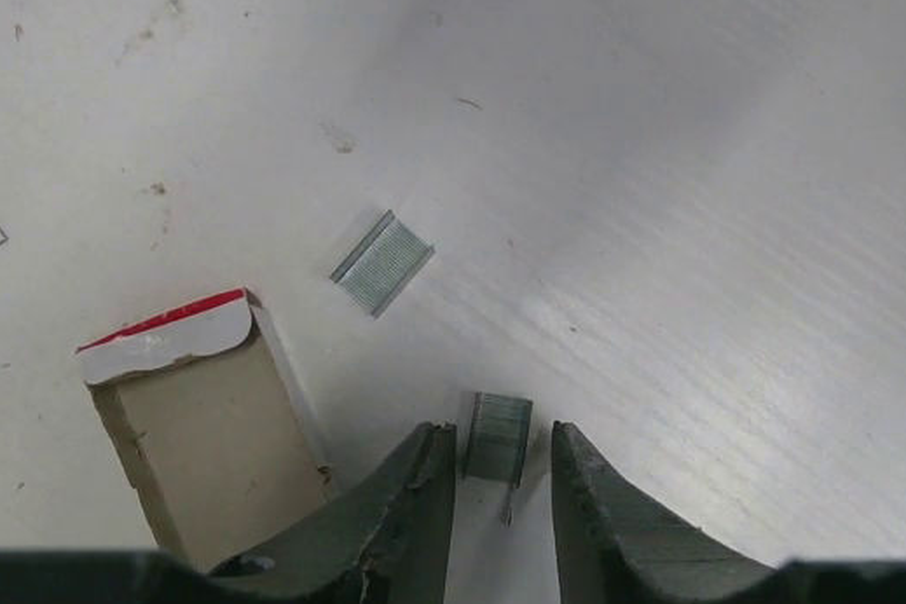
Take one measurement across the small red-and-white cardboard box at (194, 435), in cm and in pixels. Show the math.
True span: about 4.1 cm
Edge pixels: (124, 467), (298, 389)
Apparent span = sqrt((298 - 124)^2 + (467 - 389)^2) = 191 px
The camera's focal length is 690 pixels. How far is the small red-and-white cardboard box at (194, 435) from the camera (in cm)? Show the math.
Distance from the camera = focal length * true span / apparent span = 690 * 4.1 / 191 = 14.8 cm
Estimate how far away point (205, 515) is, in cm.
15.2
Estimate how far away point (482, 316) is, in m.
0.16
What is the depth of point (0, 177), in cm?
15.2
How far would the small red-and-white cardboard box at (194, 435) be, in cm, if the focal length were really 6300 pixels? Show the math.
Distance from the camera = focal length * true span / apparent span = 6300 * 4.1 / 191 = 135.2 cm
